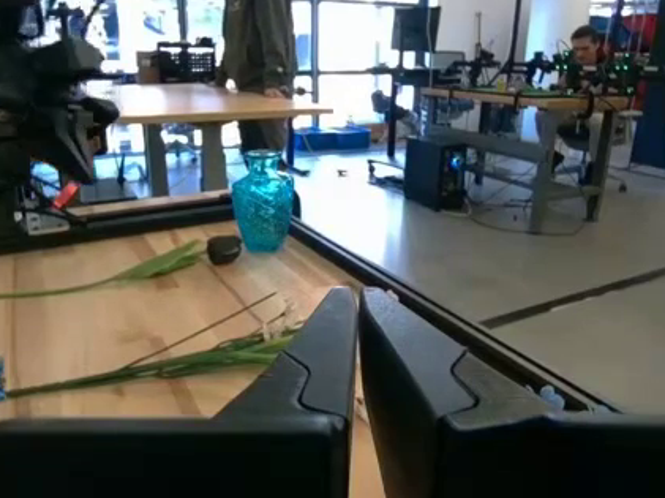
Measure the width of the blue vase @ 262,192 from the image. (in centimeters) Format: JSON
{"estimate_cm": 7.4}
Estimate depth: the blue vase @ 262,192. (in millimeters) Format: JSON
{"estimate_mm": 639}
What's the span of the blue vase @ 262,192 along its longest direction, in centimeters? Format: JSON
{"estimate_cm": 12.9}
